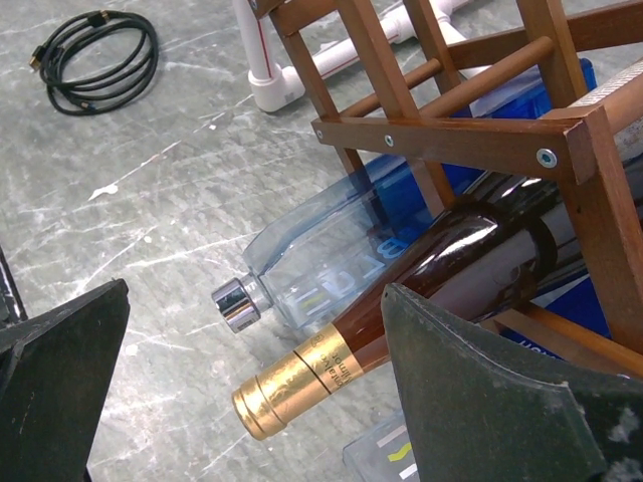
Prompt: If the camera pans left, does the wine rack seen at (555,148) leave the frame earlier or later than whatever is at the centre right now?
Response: earlier

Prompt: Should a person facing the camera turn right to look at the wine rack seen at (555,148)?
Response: no

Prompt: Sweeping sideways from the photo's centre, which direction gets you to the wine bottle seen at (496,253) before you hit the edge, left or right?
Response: right

